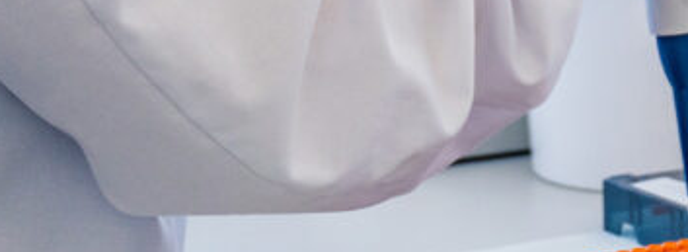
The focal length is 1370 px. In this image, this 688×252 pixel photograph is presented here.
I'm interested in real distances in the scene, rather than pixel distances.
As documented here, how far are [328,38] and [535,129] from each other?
77cm

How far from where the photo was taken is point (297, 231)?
1.19 m

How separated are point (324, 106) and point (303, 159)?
3cm

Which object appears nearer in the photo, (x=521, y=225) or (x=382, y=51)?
(x=382, y=51)

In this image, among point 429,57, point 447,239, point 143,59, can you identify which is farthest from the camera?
point 447,239

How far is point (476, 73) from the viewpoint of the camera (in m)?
0.65

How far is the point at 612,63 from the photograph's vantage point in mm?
1202

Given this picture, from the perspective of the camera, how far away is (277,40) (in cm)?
52

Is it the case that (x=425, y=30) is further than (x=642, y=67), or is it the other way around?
(x=642, y=67)

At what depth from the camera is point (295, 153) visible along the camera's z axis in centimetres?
54

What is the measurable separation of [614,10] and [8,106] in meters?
0.73

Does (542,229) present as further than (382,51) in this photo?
Yes

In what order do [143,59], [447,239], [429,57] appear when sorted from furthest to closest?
[447,239]
[429,57]
[143,59]

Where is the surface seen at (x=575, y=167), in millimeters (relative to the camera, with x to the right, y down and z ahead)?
(215, 38, 1258)

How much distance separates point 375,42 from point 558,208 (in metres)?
0.68

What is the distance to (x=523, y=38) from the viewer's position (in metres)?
0.65

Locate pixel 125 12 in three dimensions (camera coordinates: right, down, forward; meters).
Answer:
(-0.08, -0.04, 0.49)

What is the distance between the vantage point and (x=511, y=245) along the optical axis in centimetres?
108

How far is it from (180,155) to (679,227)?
0.58m

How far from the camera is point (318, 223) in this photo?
121 centimetres

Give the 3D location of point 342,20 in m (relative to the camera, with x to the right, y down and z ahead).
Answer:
(0.00, -0.04, 0.56)

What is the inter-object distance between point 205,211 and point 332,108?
7cm

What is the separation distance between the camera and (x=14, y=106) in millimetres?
581
